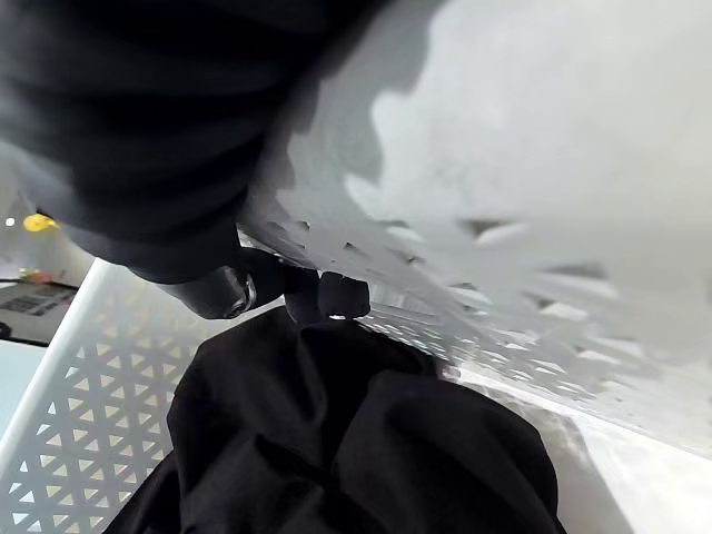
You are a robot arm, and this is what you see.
* **the spot at column 119, row 432 z distance from camera (metres):** 0.19
* **distance between the basket wall near column 501, row 167 and the spot at column 683, row 419 (metres):** 0.10
* **Distance (the spot at column 146, row 320, the spot at column 58, row 480) (metres):** 0.09
* **the spot at column 683, row 419 or the basket wall near column 501, row 167 farther away:** spot at column 683, row 419
* **nearest to cam (the spot at column 411, row 239|the spot at column 106, row 328):** spot at column 411, row 239
* **closer to camera (the spot at column 58, row 480 vs the spot at column 323, row 107):** spot at column 323, row 107
* **dist the spot at column 106, row 328 to the spot at column 323, row 107 (metres):** 0.20
